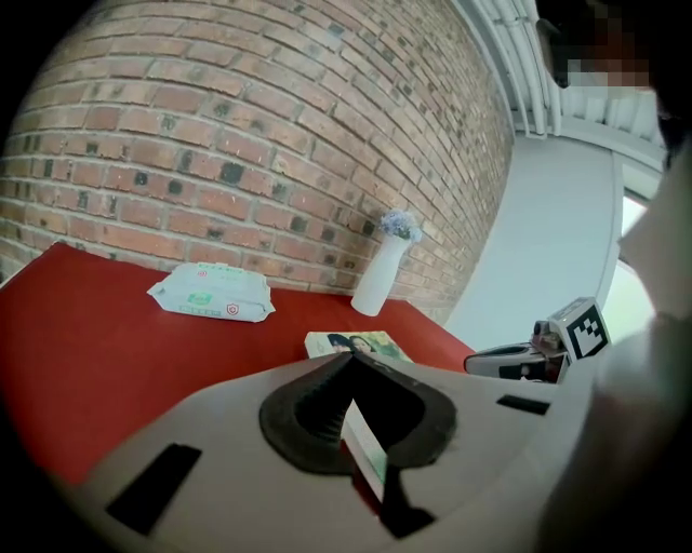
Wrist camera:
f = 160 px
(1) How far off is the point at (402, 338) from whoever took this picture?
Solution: Roughly 16.1 inches.
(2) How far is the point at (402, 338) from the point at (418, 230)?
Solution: 11.4 inches
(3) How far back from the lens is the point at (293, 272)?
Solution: Depth: 16.4 inches.
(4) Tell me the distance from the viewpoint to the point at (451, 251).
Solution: Estimated at 33.1 inches.
